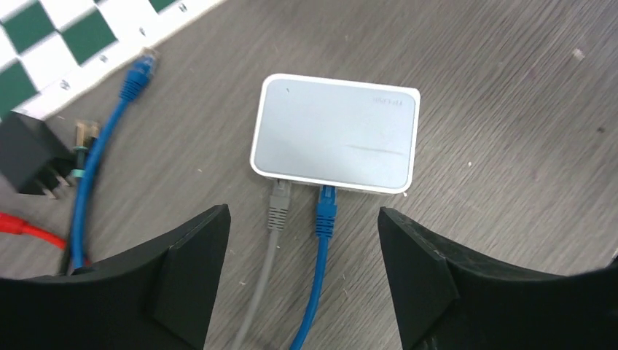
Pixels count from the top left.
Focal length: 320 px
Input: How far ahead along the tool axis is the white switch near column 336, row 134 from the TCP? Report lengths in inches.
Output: About 2.7 in, forward only.
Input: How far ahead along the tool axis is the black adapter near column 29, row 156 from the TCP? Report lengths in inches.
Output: About 2.5 in, forward only.
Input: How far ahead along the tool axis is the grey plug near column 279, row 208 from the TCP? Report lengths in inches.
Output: About 1.3 in, forward only.
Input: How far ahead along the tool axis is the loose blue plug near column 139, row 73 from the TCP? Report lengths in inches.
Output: About 4.8 in, forward only.
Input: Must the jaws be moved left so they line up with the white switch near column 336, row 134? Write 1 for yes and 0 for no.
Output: 0
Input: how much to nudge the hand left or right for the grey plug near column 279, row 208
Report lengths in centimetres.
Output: Should be 1.6 cm to the left.
